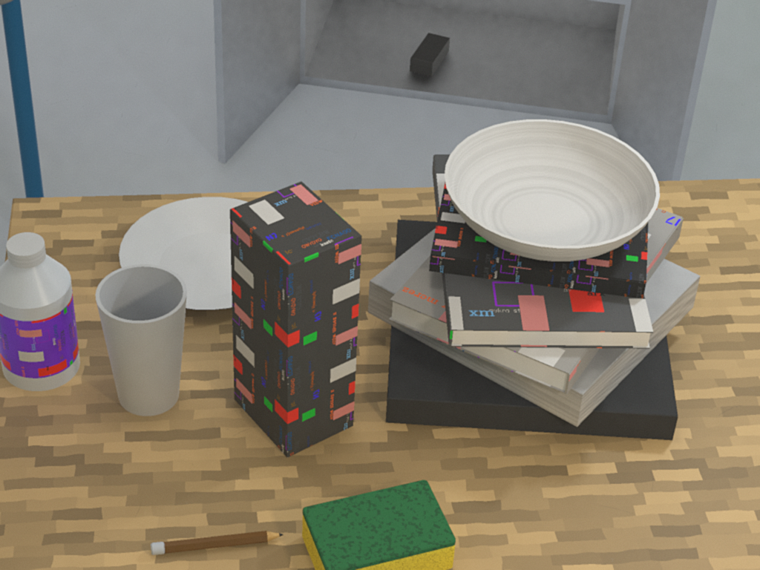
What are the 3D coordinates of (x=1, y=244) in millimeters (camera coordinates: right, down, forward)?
(-596, -64, 2478)

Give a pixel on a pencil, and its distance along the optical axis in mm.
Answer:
(212, 542), 1190 mm

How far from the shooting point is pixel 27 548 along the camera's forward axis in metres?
1.188

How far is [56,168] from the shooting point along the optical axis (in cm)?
263.6

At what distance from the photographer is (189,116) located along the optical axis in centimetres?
276.9

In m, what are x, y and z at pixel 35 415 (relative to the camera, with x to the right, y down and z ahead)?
(-0.284, 0.107, 1.294)

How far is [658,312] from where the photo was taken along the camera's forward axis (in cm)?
132.4

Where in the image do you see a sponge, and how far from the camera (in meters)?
(380, 531), 1.172 meters

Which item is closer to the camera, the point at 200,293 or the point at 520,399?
the point at 520,399

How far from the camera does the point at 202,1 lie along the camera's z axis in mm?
3070

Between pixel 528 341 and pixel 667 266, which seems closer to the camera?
pixel 528 341

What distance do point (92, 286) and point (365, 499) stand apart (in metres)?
0.372

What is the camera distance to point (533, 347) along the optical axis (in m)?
1.250

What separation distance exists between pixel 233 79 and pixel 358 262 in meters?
1.459

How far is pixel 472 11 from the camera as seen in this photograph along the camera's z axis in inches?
120.08

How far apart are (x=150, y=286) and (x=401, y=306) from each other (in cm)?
20.5

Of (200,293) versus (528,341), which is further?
(200,293)

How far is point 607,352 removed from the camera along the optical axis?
4.211ft

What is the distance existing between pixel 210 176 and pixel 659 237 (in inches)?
54.54
